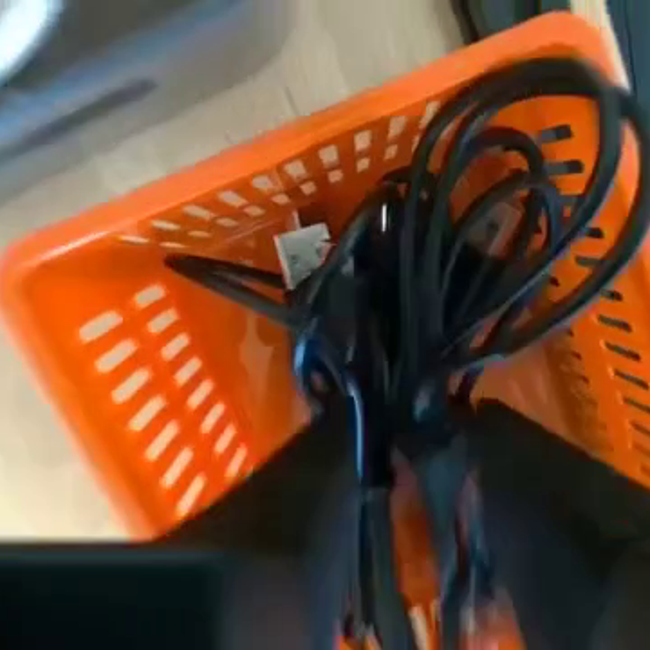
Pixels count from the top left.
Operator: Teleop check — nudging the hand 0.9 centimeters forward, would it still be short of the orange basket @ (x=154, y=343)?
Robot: yes
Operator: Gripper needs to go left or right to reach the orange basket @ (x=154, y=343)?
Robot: left
